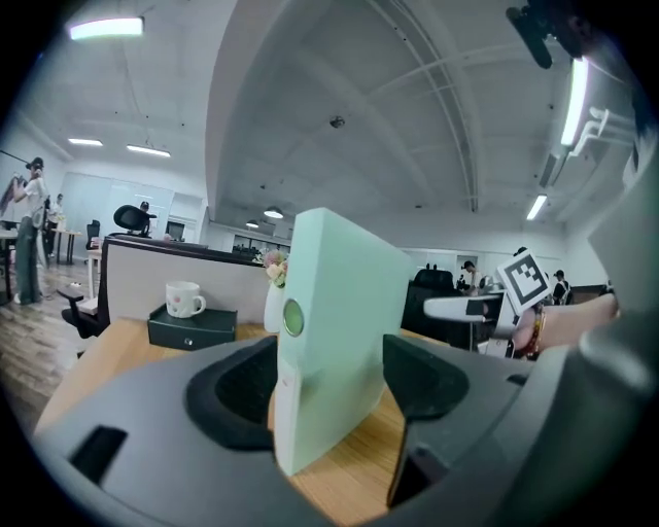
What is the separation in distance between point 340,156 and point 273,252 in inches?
136.26

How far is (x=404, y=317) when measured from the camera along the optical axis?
50.60 inches

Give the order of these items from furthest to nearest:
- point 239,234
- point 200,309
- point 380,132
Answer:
point 239,234
point 380,132
point 200,309

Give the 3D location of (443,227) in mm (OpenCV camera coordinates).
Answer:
(3551, -1060, 4178)

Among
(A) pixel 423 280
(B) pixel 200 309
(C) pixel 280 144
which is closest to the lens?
(B) pixel 200 309

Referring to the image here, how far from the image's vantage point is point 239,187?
4.391 m

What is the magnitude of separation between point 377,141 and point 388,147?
27.6cm

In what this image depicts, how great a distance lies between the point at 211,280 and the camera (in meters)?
0.453

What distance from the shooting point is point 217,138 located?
1.158 m

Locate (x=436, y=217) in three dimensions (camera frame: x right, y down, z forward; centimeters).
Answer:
(339.1, -141.1, 429.9)

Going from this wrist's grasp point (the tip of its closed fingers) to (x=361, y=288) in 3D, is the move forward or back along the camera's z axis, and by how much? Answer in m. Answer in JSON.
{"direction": "back", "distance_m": 0.021}

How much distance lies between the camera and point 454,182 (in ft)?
9.718

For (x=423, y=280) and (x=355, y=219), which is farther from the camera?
(x=355, y=219)

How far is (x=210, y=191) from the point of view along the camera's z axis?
2.605 meters

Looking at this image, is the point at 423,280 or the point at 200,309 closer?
the point at 200,309

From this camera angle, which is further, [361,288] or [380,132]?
[380,132]

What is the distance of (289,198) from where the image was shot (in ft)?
16.656

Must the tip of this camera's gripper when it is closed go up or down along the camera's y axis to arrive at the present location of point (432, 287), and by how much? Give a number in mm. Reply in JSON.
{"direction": "down", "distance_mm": 178}

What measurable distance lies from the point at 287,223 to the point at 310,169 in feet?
10.891

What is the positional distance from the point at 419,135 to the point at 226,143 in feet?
10.027

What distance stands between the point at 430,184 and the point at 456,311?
14.790 ft

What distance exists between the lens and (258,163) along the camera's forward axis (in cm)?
333.7

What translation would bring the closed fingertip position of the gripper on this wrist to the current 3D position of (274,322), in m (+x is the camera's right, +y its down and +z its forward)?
(-0.212, 0.171, 0.421)

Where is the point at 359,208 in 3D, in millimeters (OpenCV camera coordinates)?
(1081, -1931, 5381)

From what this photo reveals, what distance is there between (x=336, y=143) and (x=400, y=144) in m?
1.255

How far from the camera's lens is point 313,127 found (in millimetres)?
2315

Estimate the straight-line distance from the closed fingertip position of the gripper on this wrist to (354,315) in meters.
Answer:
0.033
